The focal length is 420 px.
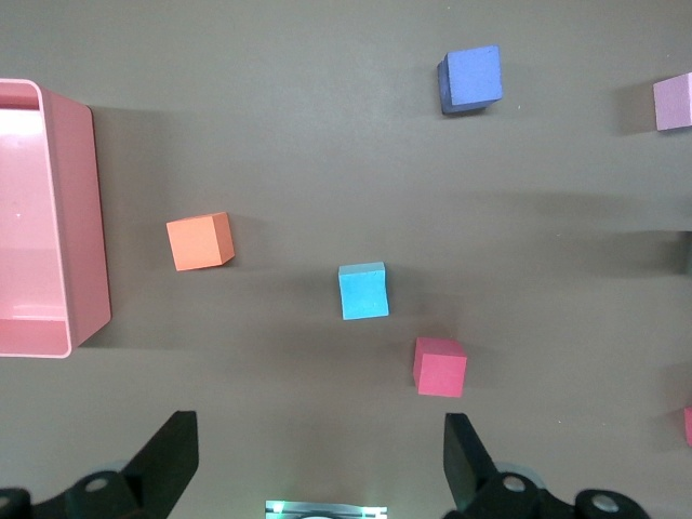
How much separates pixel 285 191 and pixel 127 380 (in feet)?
1.234

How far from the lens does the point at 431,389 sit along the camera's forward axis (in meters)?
0.561

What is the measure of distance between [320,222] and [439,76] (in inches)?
9.47

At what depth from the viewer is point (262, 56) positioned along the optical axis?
53.3 centimetres

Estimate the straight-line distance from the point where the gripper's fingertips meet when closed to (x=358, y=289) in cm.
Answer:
36.7

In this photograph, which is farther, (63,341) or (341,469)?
(341,469)

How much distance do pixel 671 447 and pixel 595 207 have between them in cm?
39.9

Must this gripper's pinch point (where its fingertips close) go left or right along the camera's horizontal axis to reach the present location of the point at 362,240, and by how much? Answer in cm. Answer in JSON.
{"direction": "right", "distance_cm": 2.9}

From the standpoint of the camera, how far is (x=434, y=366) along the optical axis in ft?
1.812

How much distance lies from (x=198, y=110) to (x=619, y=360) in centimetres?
69.0

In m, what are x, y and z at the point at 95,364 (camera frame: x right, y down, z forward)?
(-0.382, 0.152, 0.626)

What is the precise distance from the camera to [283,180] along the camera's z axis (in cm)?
56.5

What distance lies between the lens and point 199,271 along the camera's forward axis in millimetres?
594

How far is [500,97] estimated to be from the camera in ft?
1.577

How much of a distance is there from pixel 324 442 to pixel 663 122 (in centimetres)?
64.6

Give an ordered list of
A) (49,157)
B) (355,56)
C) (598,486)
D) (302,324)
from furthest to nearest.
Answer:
(598,486) → (302,324) → (355,56) → (49,157)

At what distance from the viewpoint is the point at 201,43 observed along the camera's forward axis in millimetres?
532

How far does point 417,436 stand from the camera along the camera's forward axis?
64.1 cm

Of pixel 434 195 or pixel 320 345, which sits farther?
pixel 320 345

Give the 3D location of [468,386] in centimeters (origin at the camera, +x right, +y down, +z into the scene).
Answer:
(17.8, 18.2, 62.3)

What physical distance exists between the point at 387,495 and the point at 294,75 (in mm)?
639

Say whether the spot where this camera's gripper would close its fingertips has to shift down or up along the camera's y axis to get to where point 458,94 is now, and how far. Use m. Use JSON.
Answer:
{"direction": "up", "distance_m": 0.259}

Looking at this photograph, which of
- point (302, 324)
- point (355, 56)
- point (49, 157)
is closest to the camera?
point (49, 157)

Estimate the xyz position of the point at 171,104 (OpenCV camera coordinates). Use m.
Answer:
(-0.234, -0.210, 0.547)

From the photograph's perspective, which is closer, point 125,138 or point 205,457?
point 125,138

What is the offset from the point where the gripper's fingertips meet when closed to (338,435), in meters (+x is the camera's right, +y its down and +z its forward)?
(-0.006, 0.201, 0.479)

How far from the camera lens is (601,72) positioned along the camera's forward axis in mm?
530
